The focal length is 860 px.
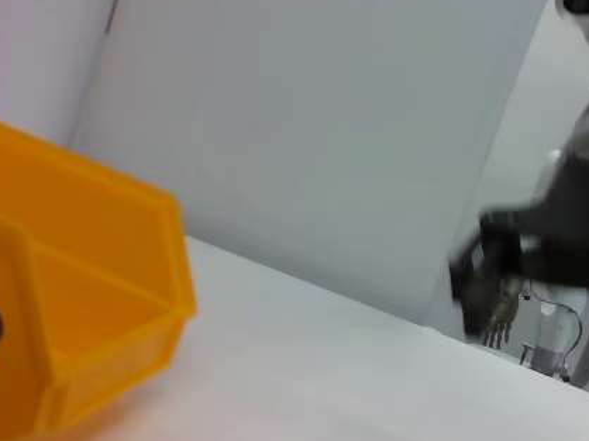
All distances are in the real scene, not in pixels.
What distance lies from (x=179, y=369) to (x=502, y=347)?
6.546ft

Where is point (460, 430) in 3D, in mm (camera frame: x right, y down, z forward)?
(120, 152, 625)

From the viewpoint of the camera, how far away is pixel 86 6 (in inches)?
32.00

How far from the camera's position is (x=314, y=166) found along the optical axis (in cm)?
85.2

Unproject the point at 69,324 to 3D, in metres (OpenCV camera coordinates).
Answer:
(-0.136, 0.063, 0.534)

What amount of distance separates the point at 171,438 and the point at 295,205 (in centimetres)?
39.9

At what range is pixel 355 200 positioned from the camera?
2.784 feet

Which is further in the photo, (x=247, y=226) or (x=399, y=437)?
(x=247, y=226)

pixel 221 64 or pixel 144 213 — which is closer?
pixel 144 213

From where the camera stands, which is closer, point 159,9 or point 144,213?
point 144,213

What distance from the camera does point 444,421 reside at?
630 millimetres

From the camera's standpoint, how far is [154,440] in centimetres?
48.9

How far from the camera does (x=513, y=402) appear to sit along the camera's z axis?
2.323 ft

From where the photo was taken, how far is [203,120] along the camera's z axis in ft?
2.85

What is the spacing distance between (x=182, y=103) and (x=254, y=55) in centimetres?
9.0

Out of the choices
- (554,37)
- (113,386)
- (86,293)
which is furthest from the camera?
(554,37)

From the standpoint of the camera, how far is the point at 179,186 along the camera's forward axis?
0.89m

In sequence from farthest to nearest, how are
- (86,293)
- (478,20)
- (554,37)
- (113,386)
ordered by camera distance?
(554,37)
(478,20)
(86,293)
(113,386)

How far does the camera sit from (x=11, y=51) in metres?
0.71

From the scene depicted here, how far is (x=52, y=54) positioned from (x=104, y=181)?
312 millimetres

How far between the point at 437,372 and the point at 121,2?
1.563ft

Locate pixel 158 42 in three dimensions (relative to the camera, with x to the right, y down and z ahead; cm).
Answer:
(-13.6, -17.8, 86.6)

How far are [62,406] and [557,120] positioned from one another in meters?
2.26
